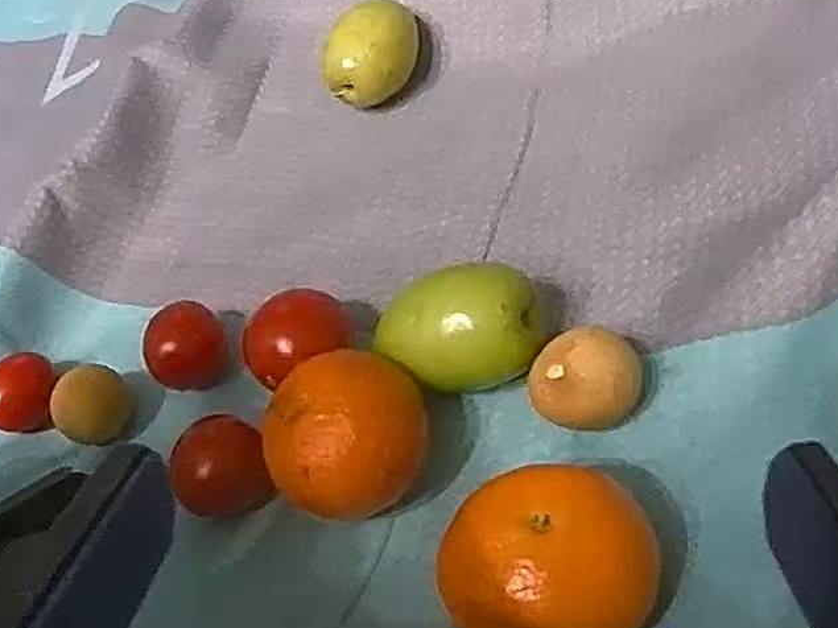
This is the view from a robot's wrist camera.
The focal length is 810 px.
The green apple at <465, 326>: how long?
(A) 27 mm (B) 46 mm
B
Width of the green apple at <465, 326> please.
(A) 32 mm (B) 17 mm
A
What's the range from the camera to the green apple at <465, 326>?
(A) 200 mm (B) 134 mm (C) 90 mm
A
